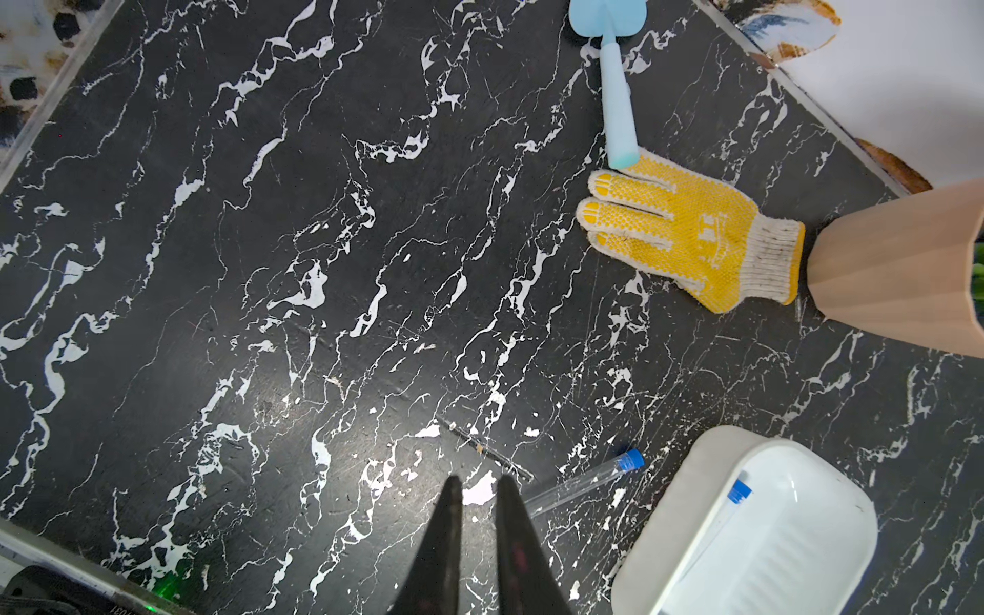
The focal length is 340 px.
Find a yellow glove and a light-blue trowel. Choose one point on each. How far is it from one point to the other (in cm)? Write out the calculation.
Yellow glove: pixel (692, 231), depth ≈ 32.7 cm
Light-blue trowel: pixel (610, 24), depth ≈ 30.6 cm
Difference across the image ≈ 19.0 cm
Depth difference = 32.7 - 30.6 = 2.1 cm
Total distance = sqrt(difference across the image^2 + depth difference^2) = sqrt(19.0^2 + 2.1^2) = 19.1 cm
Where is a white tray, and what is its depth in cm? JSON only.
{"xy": [787, 558], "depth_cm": 34.8}
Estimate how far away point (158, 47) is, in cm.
27.7
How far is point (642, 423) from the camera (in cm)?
34.7
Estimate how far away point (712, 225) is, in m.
0.33
